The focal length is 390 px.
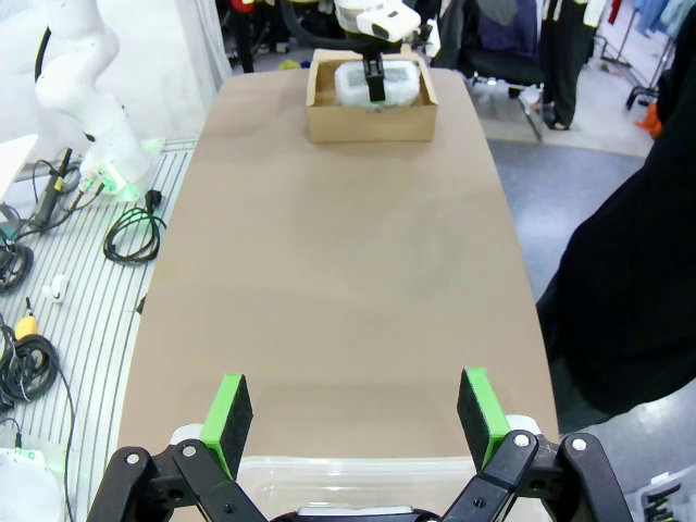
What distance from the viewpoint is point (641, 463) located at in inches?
44.90

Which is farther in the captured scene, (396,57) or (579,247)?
(396,57)

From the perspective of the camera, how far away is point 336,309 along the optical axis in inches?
21.78

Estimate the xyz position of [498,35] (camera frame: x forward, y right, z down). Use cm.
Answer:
(196.4, 89.3, -139.2)

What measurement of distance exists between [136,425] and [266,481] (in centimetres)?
22.7

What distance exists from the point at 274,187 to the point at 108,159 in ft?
1.550

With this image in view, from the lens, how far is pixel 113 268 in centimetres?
76.4

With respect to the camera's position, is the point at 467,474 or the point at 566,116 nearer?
the point at 467,474

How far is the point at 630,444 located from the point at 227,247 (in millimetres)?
1627

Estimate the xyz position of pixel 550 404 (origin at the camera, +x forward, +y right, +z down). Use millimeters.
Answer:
(465, 271, 182)

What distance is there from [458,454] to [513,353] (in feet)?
0.526

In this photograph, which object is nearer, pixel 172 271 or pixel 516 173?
pixel 172 271

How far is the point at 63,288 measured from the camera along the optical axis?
0.721 meters

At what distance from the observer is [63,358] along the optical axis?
0.649 meters

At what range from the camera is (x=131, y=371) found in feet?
1.651

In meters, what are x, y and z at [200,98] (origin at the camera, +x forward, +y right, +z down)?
(1.824, -0.766, -0.880)

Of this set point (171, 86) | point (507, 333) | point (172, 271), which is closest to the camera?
point (507, 333)

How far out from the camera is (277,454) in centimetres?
44.7

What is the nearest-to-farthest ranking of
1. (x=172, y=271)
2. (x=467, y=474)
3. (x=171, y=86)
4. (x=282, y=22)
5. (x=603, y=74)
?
(x=467, y=474) → (x=172, y=271) → (x=171, y=86) → (x=282, y=22) → (x=603, y=74)

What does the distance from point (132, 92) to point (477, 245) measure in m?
1.950

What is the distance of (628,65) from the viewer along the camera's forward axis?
9.153 ft

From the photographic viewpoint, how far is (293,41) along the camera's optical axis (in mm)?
2724

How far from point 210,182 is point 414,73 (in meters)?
0.432
